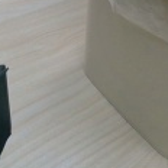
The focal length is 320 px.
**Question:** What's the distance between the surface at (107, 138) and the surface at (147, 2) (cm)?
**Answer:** 12.4 centimetres.

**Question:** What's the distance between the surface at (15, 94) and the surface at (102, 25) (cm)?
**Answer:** 10.1 centimetres.

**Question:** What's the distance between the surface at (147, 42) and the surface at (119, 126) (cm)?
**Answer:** 9.3 centimetres.

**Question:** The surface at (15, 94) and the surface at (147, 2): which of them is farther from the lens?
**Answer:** The surface at (15, 94).

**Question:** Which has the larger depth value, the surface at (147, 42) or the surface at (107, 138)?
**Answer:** The surface at (107, 138).

